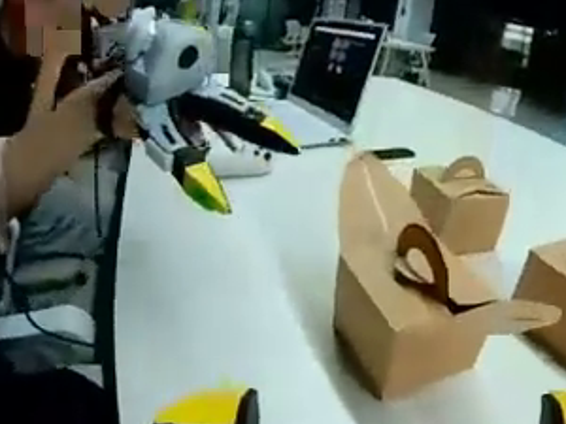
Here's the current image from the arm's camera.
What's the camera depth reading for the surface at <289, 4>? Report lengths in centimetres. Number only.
530.5
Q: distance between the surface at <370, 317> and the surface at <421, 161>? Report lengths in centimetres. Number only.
56.4
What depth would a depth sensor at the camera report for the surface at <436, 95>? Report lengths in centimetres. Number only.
145.9
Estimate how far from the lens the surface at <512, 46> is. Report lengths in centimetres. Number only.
426.5
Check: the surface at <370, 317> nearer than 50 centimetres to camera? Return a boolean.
True
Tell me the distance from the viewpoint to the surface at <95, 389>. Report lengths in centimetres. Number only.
44.8
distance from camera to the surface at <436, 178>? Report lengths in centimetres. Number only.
46.3
